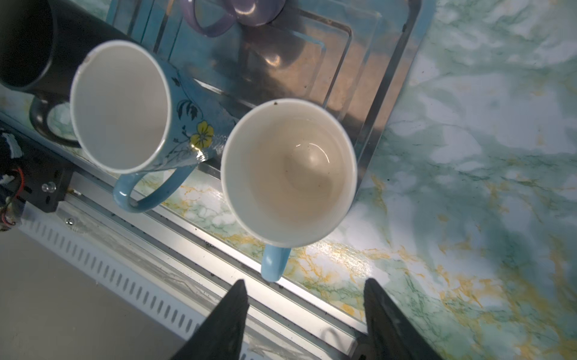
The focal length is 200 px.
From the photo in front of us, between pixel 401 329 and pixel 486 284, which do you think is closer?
pixel 401 329

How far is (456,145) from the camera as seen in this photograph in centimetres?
20.1

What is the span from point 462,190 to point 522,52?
135 mm

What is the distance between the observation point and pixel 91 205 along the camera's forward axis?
0.271m

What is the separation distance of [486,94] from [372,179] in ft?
0.434

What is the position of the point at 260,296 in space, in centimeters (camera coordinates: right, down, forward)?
(-5.2, 13.5, 23.6)

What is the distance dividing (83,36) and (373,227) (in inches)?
12.06

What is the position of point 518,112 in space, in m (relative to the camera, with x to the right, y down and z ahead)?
(0.204, -0.056, 0.192)

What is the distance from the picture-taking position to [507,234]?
197 mm

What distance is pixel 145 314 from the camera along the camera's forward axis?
259 mm

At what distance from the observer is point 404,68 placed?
198 millimetres

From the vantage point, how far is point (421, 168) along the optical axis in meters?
0.207

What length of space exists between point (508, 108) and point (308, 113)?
0.678 feet

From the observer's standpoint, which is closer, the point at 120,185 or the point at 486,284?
the point at 120,185

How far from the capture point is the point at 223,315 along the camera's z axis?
2.72 inches

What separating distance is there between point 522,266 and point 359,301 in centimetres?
16.1

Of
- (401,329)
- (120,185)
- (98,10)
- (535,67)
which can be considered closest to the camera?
(401,329)

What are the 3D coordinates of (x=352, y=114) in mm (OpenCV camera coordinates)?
(51, -60, 214)

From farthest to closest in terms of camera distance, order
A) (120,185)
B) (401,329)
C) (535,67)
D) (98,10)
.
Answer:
(98,10)
(535,67)
(120,185)
(401,329)

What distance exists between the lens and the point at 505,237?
0.646 ft

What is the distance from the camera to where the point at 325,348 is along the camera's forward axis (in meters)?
0.226

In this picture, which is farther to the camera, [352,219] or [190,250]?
[190,250]

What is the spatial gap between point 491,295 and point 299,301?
196mm
